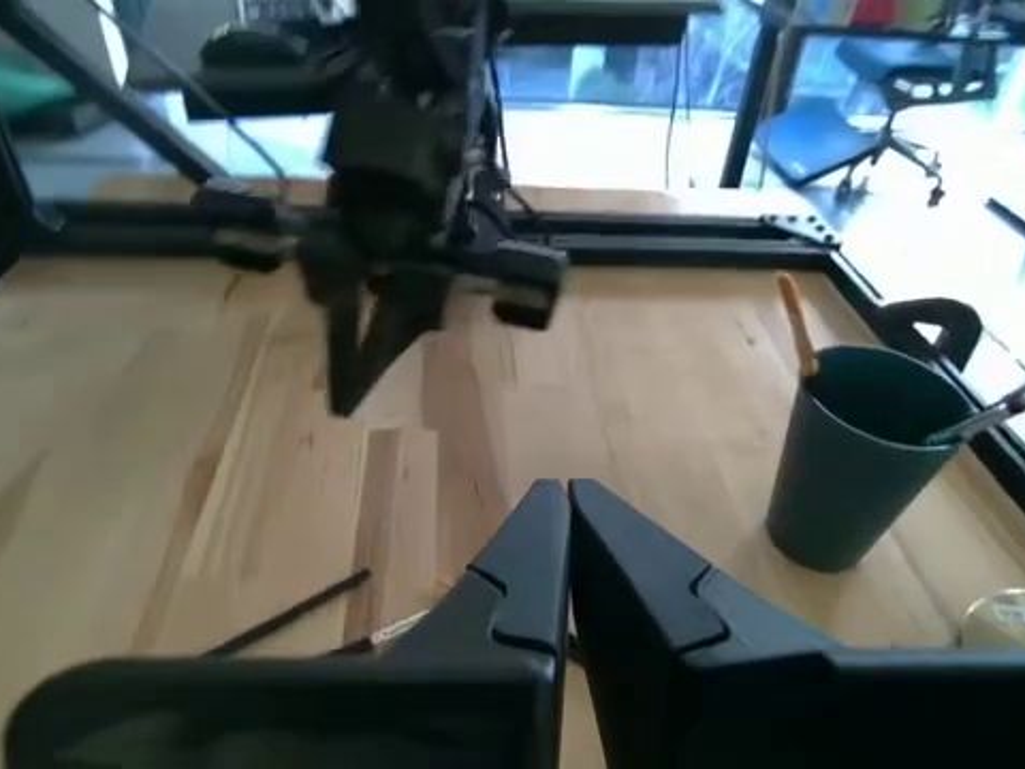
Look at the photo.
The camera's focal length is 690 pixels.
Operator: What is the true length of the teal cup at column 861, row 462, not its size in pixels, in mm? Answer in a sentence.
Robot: The maximum extent of the teal cup at column 861, row 462 is roughly 123 mm.
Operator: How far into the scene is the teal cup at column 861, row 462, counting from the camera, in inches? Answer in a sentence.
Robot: The z-distance from the camera to the teal cup at column 861, row 462 is 12.6 in.
